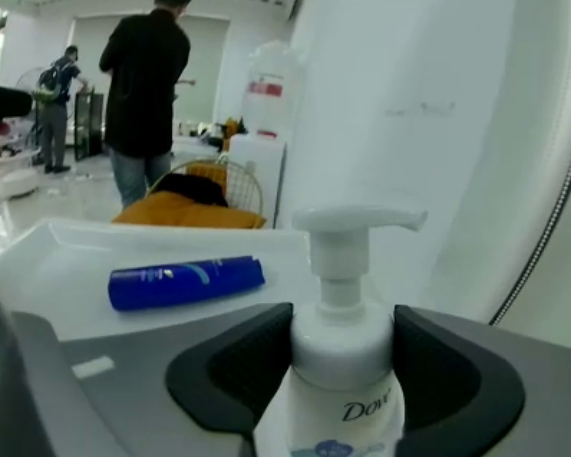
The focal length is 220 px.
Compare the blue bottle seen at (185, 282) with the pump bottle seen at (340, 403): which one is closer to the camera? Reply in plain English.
Should be the pump bottle.
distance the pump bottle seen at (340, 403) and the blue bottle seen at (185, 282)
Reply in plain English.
Just about 21.4 cm.
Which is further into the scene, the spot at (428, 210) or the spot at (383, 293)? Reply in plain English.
The spot at (383, 293) lies farther out.
